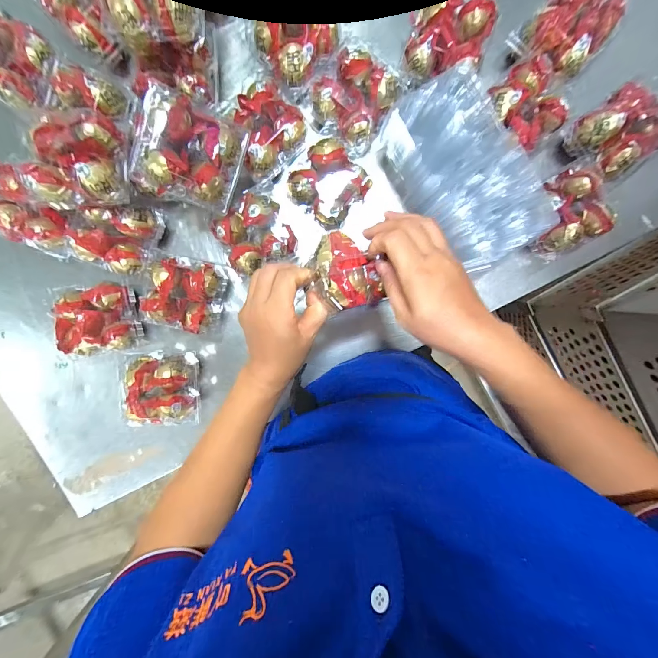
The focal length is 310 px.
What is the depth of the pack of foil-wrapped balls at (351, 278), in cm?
28.5
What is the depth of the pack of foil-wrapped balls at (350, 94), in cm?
44.5
